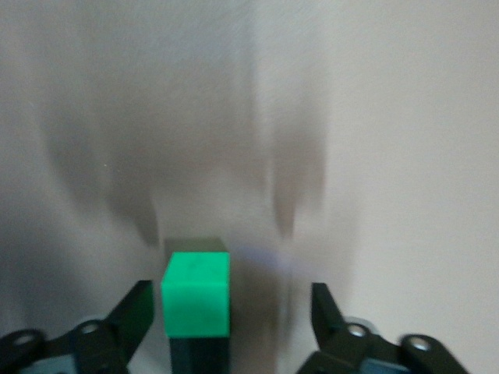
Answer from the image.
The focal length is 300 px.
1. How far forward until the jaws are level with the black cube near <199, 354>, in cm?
approximately 3.0 cm
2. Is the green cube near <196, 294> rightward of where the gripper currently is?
no
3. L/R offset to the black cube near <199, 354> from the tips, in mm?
25 mm to the left
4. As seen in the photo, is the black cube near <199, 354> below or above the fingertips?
below
